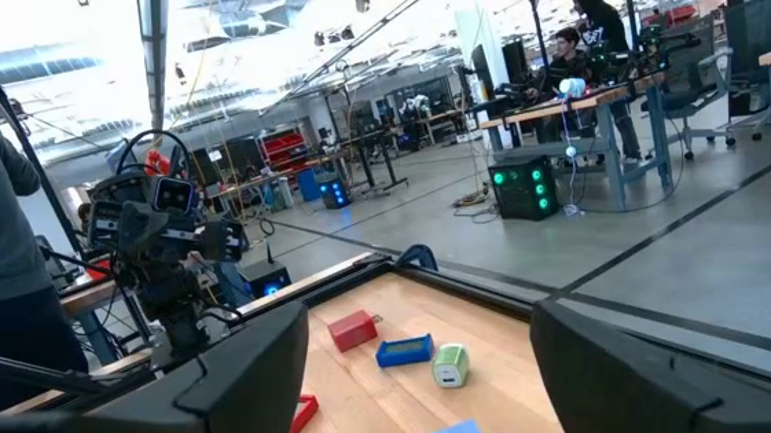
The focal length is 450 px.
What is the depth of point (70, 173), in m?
4.691
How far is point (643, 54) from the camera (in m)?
3.158
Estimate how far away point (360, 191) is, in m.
6.016
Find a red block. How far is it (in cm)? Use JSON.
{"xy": [352, 330], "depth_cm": 58.6}
